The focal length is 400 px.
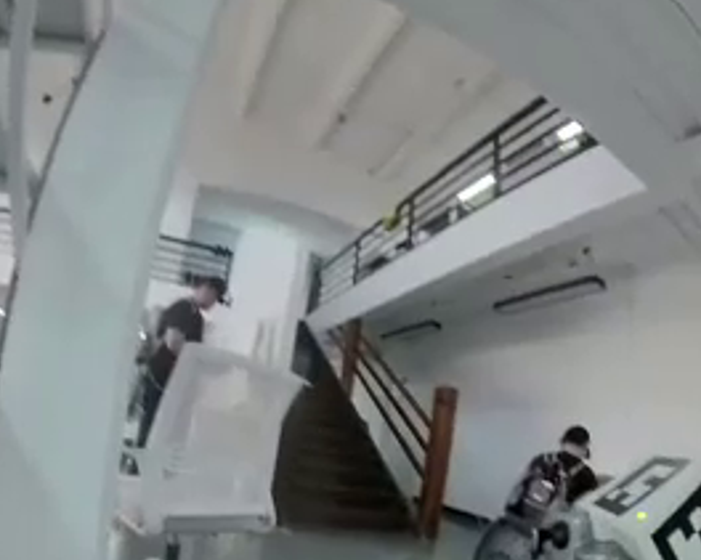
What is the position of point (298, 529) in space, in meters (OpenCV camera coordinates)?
(-0.320, 1.687, 2.349)

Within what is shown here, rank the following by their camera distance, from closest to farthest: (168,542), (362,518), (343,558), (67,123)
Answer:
(67,123) < (168,542) < (343,558) < (362,518)

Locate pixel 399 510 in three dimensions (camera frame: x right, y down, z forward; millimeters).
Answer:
(481, 1911, 3017)

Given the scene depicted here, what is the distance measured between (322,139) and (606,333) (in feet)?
13.97

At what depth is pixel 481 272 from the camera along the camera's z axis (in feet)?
12.28

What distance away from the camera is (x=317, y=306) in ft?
20.12

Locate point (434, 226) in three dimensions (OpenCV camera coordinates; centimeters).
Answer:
(89.2, -58.2, 452.6)

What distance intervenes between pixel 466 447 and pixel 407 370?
1.49 metres

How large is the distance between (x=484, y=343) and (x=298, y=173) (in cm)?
356.1

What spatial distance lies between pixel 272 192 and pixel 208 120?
134.4cm

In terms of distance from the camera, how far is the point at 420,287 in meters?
4.16

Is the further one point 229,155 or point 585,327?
point 229,155

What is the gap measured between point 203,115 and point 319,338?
3540 millimetres

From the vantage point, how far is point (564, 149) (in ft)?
10.64

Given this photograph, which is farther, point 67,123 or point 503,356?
point 503,356

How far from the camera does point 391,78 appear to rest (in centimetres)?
470.4

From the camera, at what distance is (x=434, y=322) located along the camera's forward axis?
502.6 centimetres

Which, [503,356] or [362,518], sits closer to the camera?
[362,518]

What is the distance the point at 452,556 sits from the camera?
2345 mm

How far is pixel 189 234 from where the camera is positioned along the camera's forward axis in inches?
230.35

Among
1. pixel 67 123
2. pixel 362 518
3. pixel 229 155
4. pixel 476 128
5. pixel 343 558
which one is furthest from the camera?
pixel 229 155

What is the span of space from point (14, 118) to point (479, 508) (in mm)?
4417

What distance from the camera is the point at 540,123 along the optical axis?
11.401 ft
